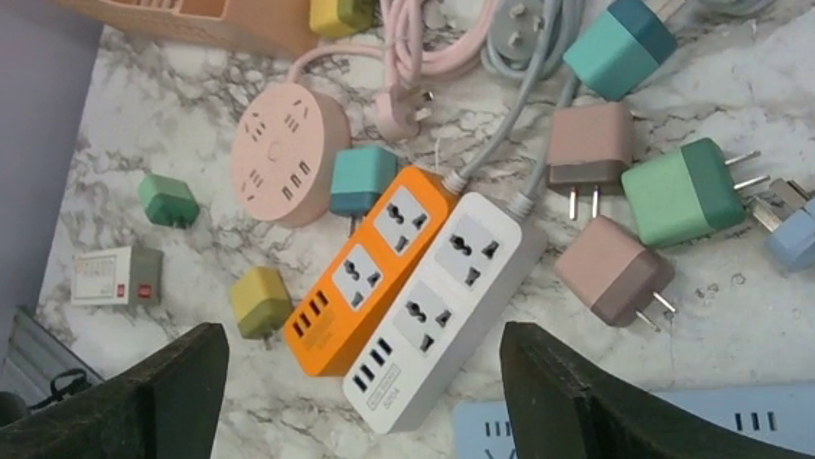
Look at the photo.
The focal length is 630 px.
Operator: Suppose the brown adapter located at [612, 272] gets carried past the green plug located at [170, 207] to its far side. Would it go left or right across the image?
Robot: Left.
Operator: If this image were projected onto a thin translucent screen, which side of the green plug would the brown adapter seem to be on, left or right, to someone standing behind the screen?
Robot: Left.
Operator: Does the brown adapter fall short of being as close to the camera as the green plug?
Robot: No.
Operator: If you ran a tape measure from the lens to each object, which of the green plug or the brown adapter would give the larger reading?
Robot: The green plug.
